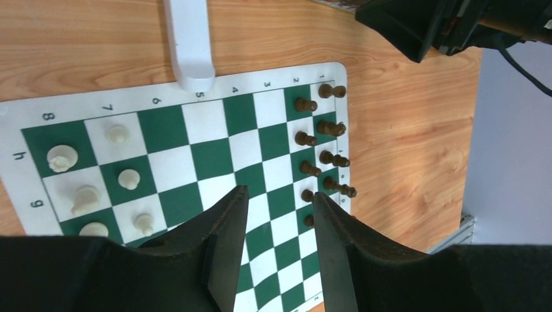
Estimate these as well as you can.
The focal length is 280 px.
(1) Would you say the spot at pixel (205,123) sits under 20 cm away from the camera?
Solution: no
(2) Give me the range from the camera to the spot at pixel (398,53). Give it in cm. Just the number.
Solution: 39.6
(3) Camera-wise, the spot at pixel (394,32) or the spot at pixel (364,207), which is closer?
Solution: spot at pixel (394,32)
